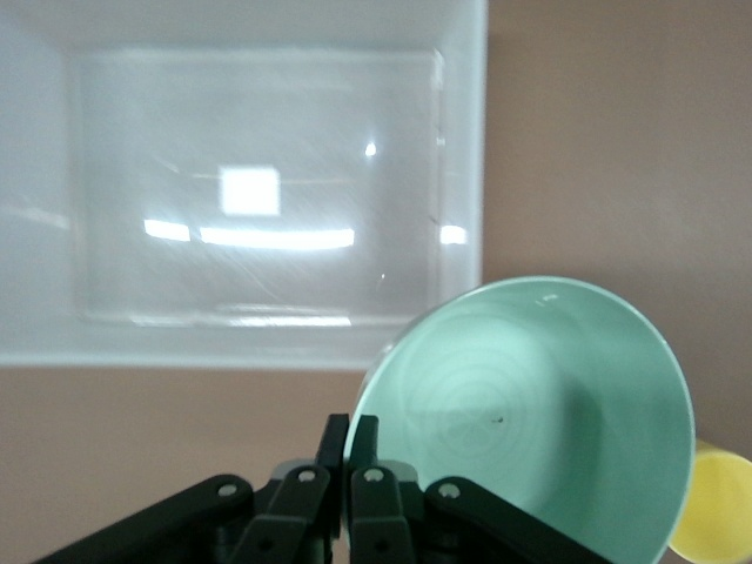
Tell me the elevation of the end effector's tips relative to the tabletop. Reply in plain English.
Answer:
The tool tip's height over the tabletop is 0.200 m.
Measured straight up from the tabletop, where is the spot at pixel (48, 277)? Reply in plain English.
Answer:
Relative to the tabletop, the height of the spot at pixel (48, 277) is 0.019 m.
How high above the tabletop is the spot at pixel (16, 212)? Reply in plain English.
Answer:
Measured up from the tabletop, the spot at pixel (16, 212) is at 0.046 m.
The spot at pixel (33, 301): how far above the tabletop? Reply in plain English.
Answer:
The spot at pixel (33, 301) is 0.034 m above the tabletop.
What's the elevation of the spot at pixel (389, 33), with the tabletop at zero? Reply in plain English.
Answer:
Relative to the tabletop, the height of the spot at pixel (389, 33) is 0.017 m.
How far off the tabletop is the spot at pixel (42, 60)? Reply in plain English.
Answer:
The spot at pixel (42, 60) is 0.020 m above the tabletop.
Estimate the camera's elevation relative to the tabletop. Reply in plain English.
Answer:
The lens's height over the tabletop is 0.361 m.
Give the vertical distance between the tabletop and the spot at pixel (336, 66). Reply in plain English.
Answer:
Measured up from the tabletop, the spot at pixel (336, 66) is at 0.000 m.
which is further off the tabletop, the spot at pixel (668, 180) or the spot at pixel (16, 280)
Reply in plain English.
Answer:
Of the spot at pixel (668, 180) and the spot at pixel (16, 280), the spot at pixel (16, 280) is higher.
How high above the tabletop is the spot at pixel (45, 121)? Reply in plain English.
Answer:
Measured up from the tabletop, the spot at pixel (45, 121) is at 0.017 m.
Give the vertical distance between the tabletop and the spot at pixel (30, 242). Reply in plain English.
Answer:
The spot at pixel (30, 242) is 0.034 m above the tabletop.
